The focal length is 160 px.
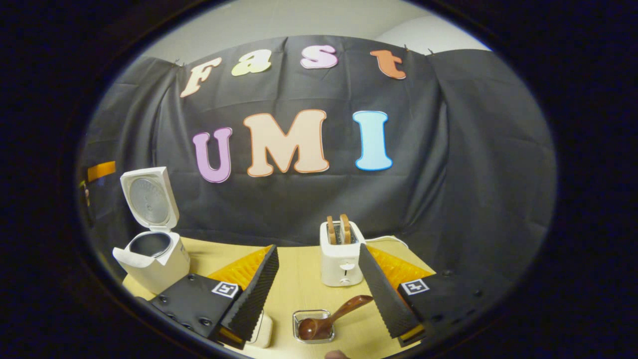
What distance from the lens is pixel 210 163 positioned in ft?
2.300

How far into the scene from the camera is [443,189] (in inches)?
27.90

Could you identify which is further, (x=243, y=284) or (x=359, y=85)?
(x=359, y=85)

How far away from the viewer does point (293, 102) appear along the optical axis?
2.213 feet

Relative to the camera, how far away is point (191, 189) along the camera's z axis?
701 millimetres

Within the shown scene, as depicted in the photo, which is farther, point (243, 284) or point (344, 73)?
point (344, 73)

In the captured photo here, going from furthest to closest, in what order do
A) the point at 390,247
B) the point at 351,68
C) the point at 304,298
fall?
the point at 351,68, the point at 390,247, the point at 304,298

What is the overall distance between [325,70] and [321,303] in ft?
3.682

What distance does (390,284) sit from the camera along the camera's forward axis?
71 mm

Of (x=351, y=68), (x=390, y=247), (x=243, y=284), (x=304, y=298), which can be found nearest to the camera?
(x=243, y=284)

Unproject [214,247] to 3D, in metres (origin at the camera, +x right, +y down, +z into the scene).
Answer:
(-0.475, 0.330, 0.558)

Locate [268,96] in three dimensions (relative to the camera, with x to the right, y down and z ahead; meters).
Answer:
(-0.249, -0.483, 0.652)

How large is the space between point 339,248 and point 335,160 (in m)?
0.476

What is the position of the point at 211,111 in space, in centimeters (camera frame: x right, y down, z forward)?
(-59.3, -44.9, 64.3)

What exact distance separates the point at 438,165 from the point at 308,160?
0.694 m

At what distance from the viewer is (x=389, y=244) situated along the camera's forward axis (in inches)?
23.41

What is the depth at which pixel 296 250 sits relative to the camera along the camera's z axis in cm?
61.3

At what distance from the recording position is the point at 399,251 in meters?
0.533

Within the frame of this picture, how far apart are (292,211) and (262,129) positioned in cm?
47.0

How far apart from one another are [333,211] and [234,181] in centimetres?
52.7

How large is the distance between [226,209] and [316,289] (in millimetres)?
640

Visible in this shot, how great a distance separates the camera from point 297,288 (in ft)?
1.264
